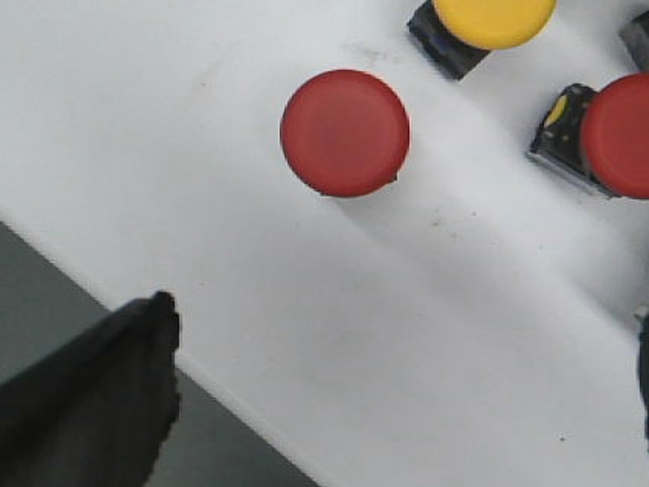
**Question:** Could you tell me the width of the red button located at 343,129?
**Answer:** Around 0.038 metres across.

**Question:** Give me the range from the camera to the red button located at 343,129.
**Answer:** Maybe 0.221 metres.

